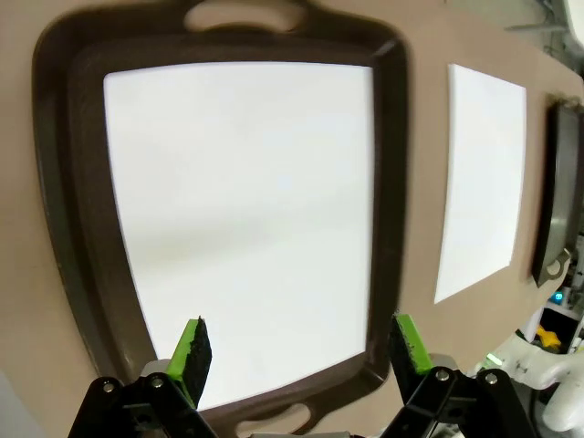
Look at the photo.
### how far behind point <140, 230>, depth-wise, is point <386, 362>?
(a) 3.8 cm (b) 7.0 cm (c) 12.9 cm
(c) 12.9 cm

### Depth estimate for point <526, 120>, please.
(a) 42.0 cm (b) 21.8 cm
(a) 42.0 cm

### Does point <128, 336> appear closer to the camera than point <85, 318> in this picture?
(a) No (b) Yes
(a) No

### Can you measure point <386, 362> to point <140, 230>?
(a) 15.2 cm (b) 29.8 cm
(b) 29.8 cm

